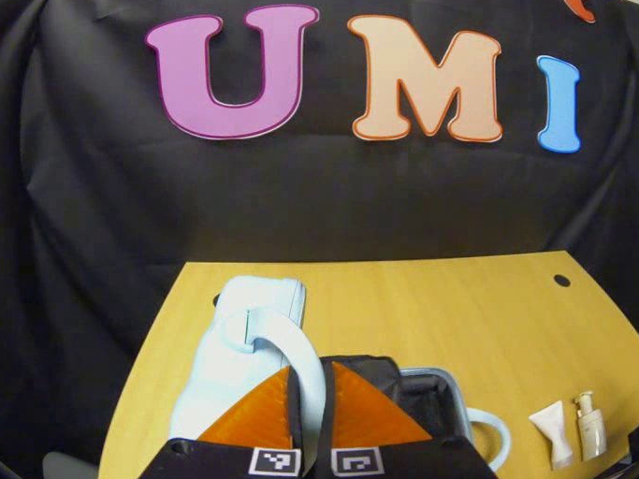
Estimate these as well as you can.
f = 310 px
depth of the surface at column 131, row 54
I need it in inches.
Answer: 14.7 in or so.
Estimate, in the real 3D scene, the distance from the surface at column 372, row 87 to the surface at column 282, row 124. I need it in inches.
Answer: About 7.3 in apart.
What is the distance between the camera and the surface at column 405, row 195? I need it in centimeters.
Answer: It's 62.4 cm away.
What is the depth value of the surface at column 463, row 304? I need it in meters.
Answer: It's 0.566 m away.
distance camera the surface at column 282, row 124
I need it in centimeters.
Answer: Maybe 51.0 cm.
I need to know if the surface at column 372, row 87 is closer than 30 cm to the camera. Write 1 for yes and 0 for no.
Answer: 0
